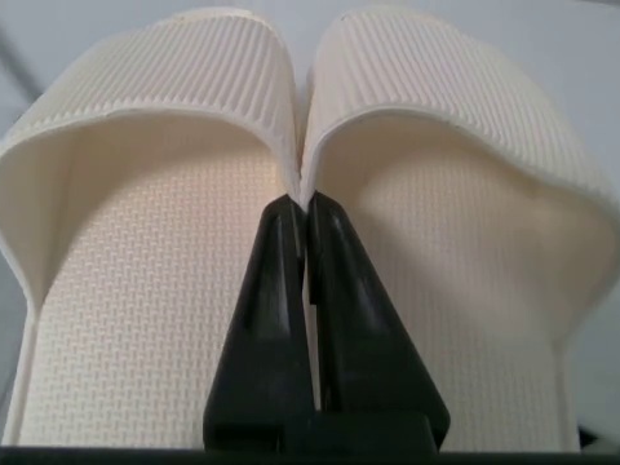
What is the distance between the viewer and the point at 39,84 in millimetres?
756

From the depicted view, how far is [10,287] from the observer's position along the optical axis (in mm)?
1259

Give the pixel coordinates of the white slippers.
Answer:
(153,310)

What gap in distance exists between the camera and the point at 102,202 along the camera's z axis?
0.189m

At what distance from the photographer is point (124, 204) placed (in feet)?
0.608

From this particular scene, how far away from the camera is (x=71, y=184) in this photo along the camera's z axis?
0.607 feet
